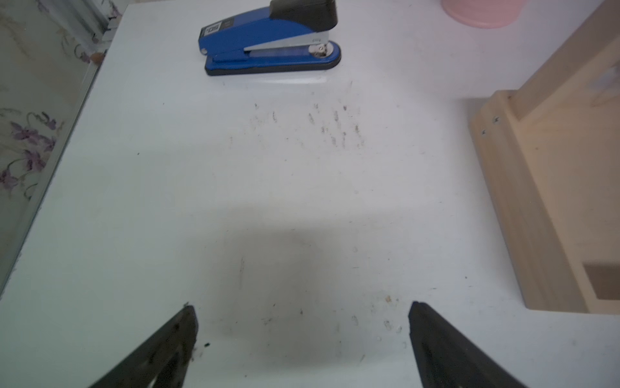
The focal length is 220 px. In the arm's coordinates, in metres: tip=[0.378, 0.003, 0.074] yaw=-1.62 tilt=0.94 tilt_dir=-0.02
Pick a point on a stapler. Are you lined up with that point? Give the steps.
Stapler: pixel (274, 38)
Spot straight below the gripper: (311, 312)
Gap right in the image ≈ -0.032 m
Gap up in the image ≈ 0.230 m
Image right, in the arm's axes = (cos(yaw), sin(yaw)) = (cos(-1.62), sin(-1.62)) = (-0.049, -0.999)
Image up, in the arm's axes = (-sin(yaw), cos(yaw)) = (0.999, -0.049)
Move = gap right × image right + gap up × image up = -0.032 × (-0.049, -0.999) + 0.230 × (0.999, -0.049) = (0.231, 0.021) m
New position = tip + move = (0.378, 0.003) + (0.231, 0.021) = (0.609, 0.024) m
Length of the move = √(0.231² + 0.021²) = 0.232 m
Lined up (within 0.02 m)? 0.232 ≥ 0.02, so no
